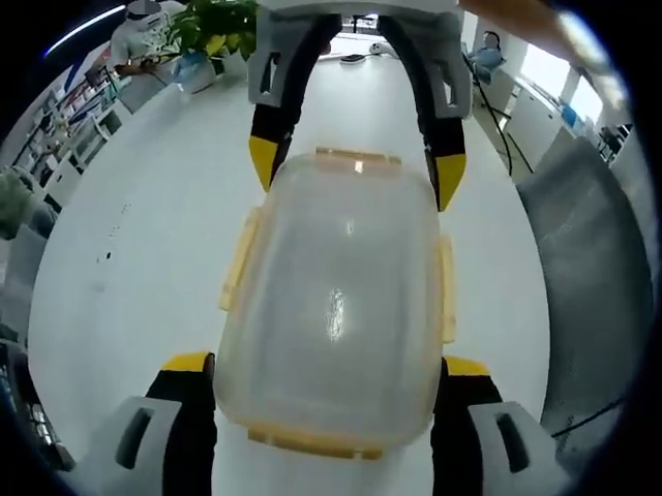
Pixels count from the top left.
depth from camera for pixel (x=474, y=181)
Measure in m.
=> approximately 0.229 m
How far is pixel (x=409, y=157) from where the picture was taken, in m?
=> approximately 0.242 m
Is it the case that pixel (x=171, y=382) is closer to the camera than pixel (x=455, y=280)? Write 1 for yes and 0 for no.
=> 1
How much farther than pixel (x=211, y=332) is pixel (x=440, y=219) from the camera, in m?
=> approximately 0.044 m
